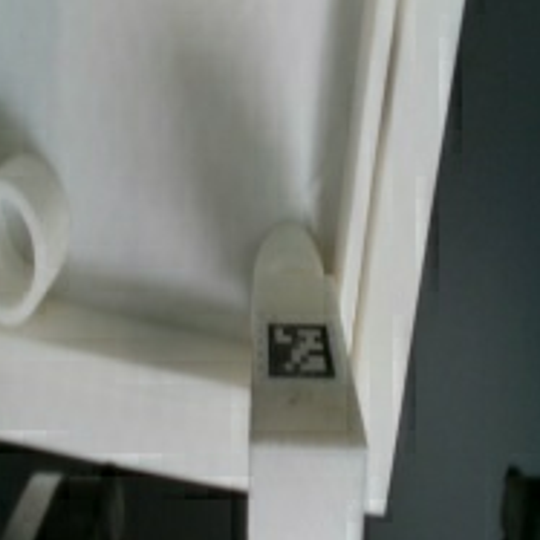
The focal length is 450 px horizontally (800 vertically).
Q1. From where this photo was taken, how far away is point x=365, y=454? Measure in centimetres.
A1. 11.8 cm

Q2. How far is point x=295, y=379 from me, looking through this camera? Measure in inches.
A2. 5.3 in

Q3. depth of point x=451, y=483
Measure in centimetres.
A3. 23.0 cm

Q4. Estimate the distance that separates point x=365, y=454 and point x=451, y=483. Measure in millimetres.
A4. 135 mm

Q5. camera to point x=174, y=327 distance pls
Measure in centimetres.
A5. 20.7 cm

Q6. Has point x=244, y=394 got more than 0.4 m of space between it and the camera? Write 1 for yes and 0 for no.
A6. 0

